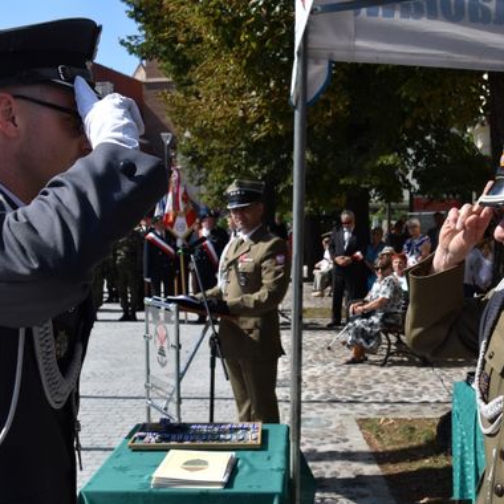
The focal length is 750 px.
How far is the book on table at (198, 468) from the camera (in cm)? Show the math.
Endpoints: (155, 470), (232, 470)
Real span: about 33.2 cm
Span in pixels = 232 - 155 = 77 px
Depth = focal length * real span / span in pixels = 750 * 33.2 / 77 = 323.4 cm
